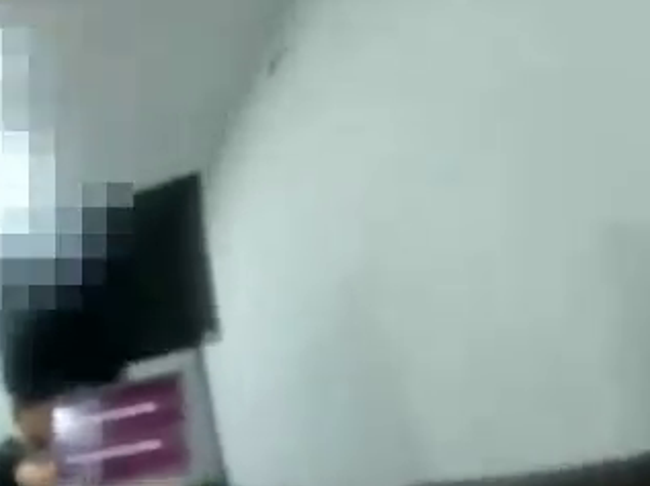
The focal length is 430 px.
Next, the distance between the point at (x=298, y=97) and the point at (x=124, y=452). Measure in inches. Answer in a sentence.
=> A string stretched from the point at (x=298, y=97) to the point at (x=124, y=452) would measure 45.9 inches.
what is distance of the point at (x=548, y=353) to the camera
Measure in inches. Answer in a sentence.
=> From the lens, the point at (x=548, y=353) is about 23.6 inches away.
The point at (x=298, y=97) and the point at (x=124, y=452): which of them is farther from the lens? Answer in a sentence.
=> Between the point at (x=298, y=97) and the point at (x=124, y=452), the greater distance from the camera belongs to the point at (x=298, y=97).
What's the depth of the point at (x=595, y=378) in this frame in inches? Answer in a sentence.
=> Seen from the camera, the point at (x=595, y=378) lies at a depth of 20.4 inches.
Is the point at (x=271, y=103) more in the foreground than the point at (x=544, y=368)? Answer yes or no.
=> no
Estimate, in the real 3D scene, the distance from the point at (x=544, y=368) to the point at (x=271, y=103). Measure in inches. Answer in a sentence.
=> Between the point at (x=544, y=368) and the point at (x=271, y=103), the distance is 54.2 inches.
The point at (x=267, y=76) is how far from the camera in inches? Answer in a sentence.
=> The point at (x=267, y=76) has a depth from the camera of 66.6 inches.
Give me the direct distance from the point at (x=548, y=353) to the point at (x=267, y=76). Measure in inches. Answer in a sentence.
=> The estimated distance from the point at (x=267, y=76) to the point at (x=548, y=353) is 59.3 inches.
